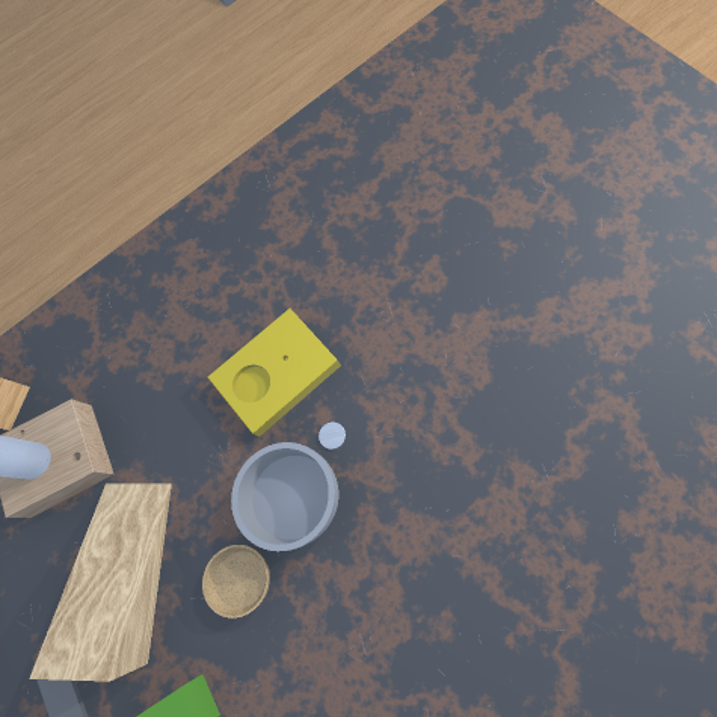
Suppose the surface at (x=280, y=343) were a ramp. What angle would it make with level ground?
0 degrees.
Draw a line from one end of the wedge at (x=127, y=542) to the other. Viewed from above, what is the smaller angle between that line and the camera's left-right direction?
88 degrees.
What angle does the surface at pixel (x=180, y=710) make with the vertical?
90 degrees.
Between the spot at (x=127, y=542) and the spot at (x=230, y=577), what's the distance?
88 mm.
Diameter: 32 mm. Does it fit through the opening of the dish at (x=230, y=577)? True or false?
True.
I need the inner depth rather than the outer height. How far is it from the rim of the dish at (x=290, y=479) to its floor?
26 mm.
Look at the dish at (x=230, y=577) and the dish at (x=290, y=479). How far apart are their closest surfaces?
8 mm.
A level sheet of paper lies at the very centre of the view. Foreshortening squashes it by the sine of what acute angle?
70 degrees.
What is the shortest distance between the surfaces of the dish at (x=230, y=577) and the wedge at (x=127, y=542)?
43 mm.
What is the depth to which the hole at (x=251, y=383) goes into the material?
7 mm.
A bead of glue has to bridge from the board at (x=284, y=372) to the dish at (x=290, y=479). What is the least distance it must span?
20 mm.
